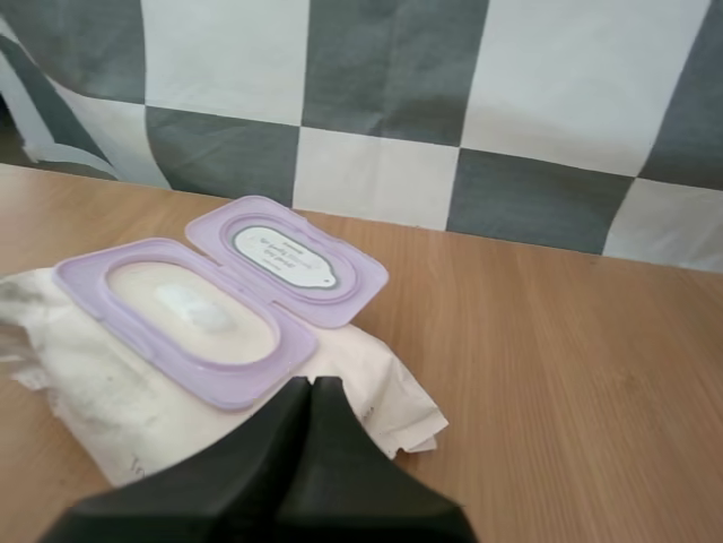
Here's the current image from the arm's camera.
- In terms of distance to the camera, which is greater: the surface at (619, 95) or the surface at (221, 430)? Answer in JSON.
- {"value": "surface at (619, 95)"}
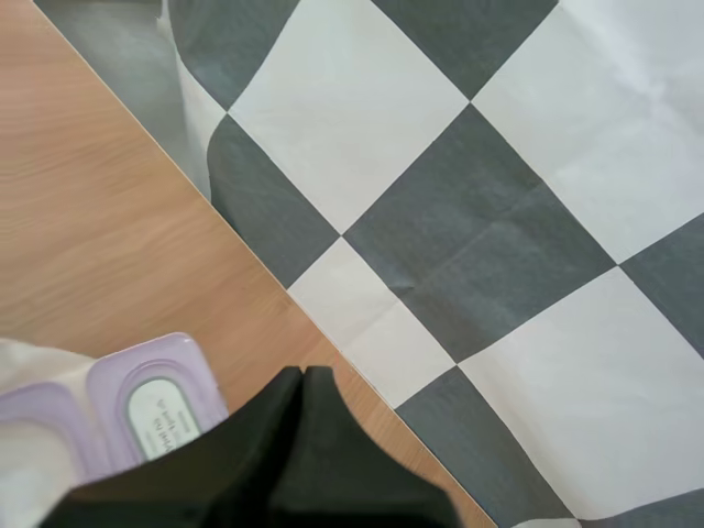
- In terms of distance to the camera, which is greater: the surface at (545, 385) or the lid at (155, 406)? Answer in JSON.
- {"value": "surface at (545, 385)"}
